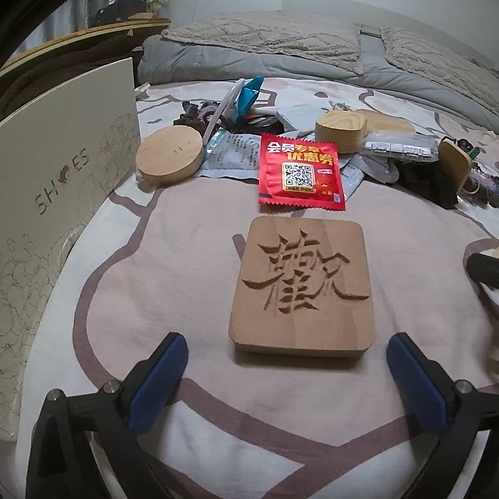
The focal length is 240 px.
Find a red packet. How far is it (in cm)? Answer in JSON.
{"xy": [299, 172], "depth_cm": 16.5}
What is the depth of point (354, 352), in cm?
9.4
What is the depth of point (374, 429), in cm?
7.8
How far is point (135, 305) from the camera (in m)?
0.11
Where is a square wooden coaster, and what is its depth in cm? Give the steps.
Location: (302, 298)
Opposite edges: (237, 282), (370, 290)
Size in pixels = √((370 − 237)² + (290 − 282)²) = 133 px
True size ≈ 6.2 cm
Distance = focal length × true size / size in pixels = 240 × 6.2 / 133 = 11.2 cm
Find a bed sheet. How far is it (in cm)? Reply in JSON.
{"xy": [256, 429], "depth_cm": 8.0}
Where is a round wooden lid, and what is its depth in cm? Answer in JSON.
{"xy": [170, 154], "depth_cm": 18.3}
